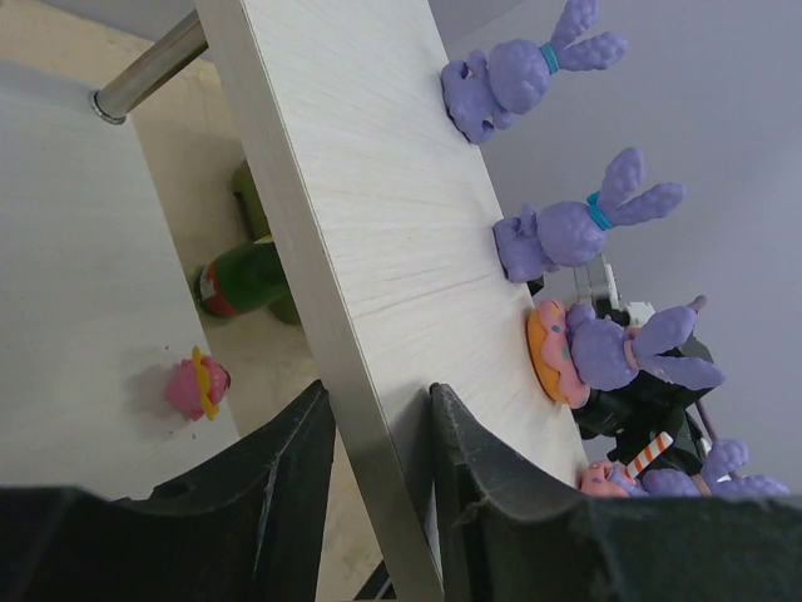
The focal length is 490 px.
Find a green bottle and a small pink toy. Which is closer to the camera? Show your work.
Green bottle: at (243, 281), depth ≈ 49.1 cm
Small pink toy: at (196, 389), depth ≈ 39.6 cm
Comparison: 39.6 < 49.1
Closer: small pink toy
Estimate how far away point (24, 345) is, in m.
0.31
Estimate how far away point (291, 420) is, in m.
0.10
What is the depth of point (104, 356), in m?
0.35
